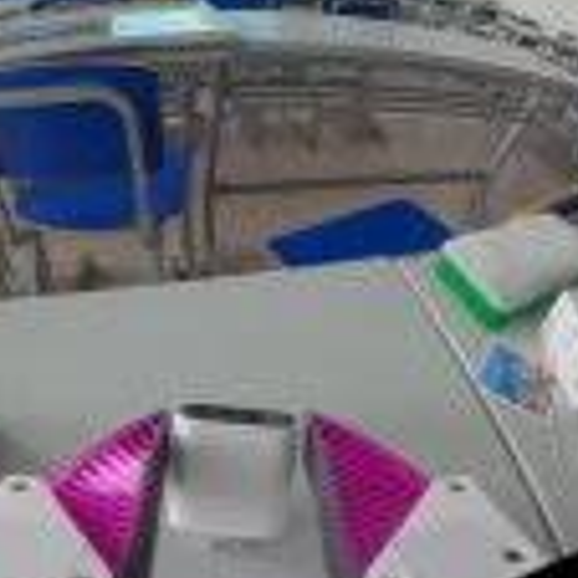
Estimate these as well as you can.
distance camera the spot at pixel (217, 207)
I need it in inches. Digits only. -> 66.8
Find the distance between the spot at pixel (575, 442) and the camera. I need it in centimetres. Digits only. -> 22.7
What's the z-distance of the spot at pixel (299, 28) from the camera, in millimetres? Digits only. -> 887
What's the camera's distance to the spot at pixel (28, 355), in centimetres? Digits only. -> 22.9
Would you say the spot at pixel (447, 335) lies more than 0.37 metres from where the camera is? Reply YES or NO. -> NO
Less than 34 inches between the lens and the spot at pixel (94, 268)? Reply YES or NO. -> NO
